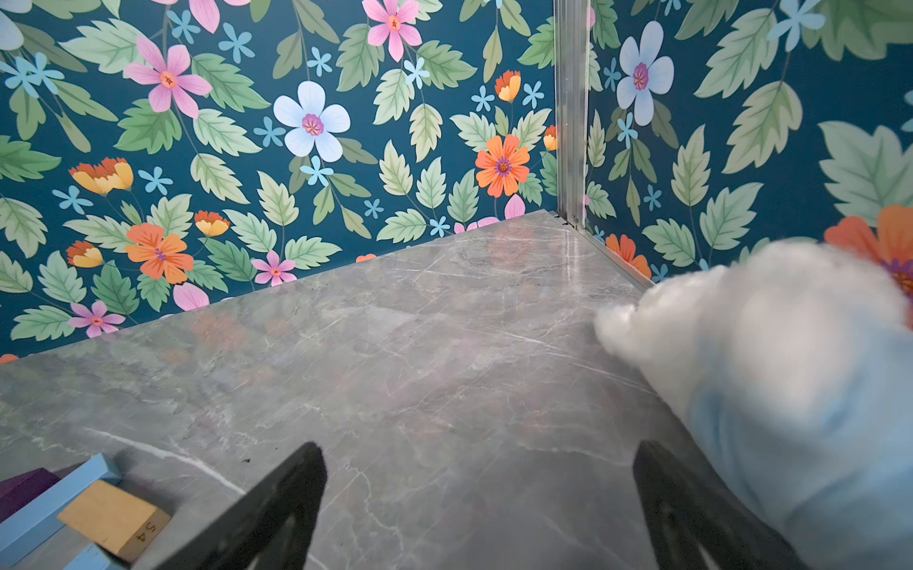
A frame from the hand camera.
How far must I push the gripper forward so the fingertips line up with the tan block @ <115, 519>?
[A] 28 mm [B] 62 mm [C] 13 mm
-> [B]
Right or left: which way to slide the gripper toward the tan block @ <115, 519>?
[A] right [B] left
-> [B]
